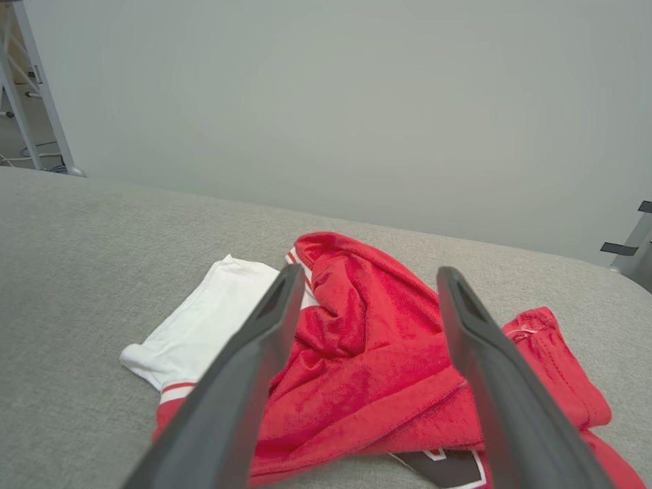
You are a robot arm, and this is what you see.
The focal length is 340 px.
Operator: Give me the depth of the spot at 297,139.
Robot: About 24.4 in.
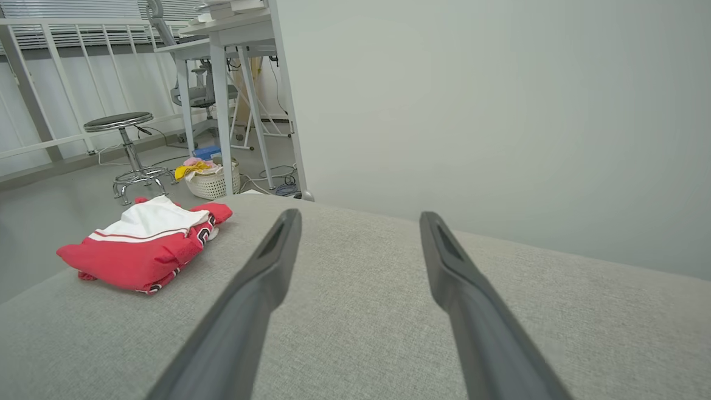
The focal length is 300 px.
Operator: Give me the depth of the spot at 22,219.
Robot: About 63.8 in.
